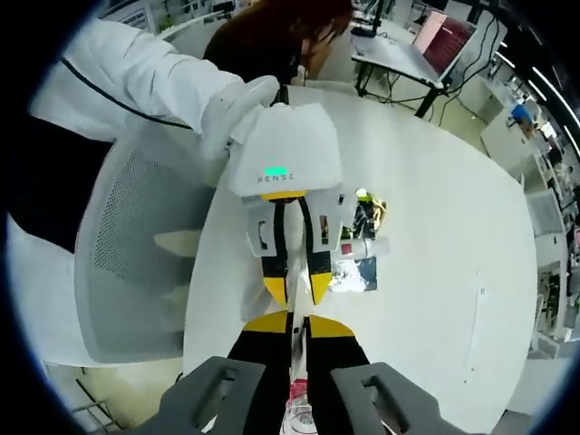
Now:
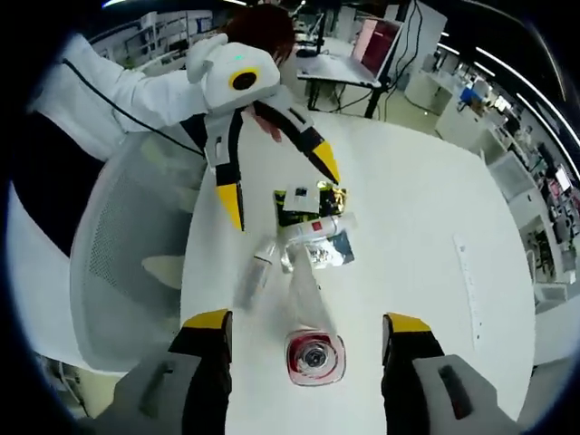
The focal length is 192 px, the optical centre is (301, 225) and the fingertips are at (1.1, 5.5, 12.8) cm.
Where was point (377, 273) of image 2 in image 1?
[396, 305]
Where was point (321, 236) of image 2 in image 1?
[348, 259]
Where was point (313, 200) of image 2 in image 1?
[348, 211]
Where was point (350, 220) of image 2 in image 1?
[382, 245]
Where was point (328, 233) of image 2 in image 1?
[357, 256]
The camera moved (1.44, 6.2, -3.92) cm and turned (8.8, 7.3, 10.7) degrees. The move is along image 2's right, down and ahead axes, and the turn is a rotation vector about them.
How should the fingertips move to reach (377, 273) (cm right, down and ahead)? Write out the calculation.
Match in image 1: (396, 305)
Lens distortion: too large to triangulate
Estimated depth ≈ 30.9 cm
Right of the camera ≈ 13.2 cm
Down from the camera ≈ 8.3 cm
Offset = (right, down, depth) - fingertips = (13.2, 8.3, 30.9) - (1.1, 5.5, 12.8) = (12.1, 2.8, 18.1) cm
Between the fingers? no
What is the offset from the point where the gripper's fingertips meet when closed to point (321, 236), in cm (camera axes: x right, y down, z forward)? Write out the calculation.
Match in image 1: (348, 259)
Lens distortion: small
Without the rotation = (348, 259) rotated by (-8.8, -7.3, -10.7) degrees = (332, 282)
Parallax in y = 282 - 236 = 46 px
Pixels from centre = 282 - 225 = 57 px
Depth = (focal length · move down - pixels from centre · move ahead) / parallax = (192 · 6.2 - 57 · (-3.92)) / 46 = (1190.4 - (-223.44)) / 46 = 1413.84 / 46 = 30.7 cm
Right of the camera = (x - centre x) · depth / focal length = (321 - 301) · 30.7 / 192 = 3.2 cm
Down from the camera = (y - centre y) · depth / focal length = (236 - 225) · 30.7 / 192 = 1.8 cm
Offset = (right, down, depth) - fingertips = (3.2, 1.8, 30.7) - (1.1, 5.5, 12.8) = (2.1, -3.7, 17.9) cm
Between the fingers? no
